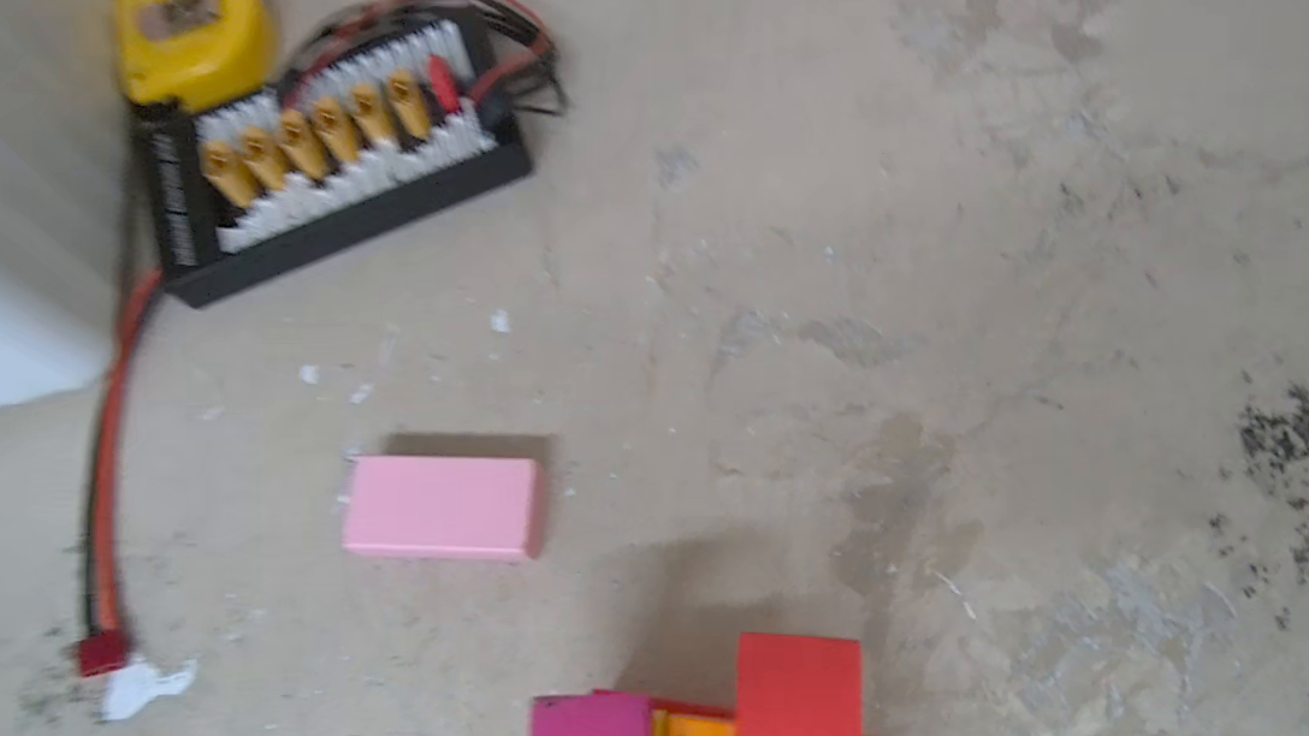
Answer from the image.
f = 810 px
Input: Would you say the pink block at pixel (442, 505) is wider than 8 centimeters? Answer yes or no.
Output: No
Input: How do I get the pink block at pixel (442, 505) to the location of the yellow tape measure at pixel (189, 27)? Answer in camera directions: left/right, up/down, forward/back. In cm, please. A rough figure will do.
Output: Left by 11 centimeters, up by 17 centimeters, forward by 6 centimeters
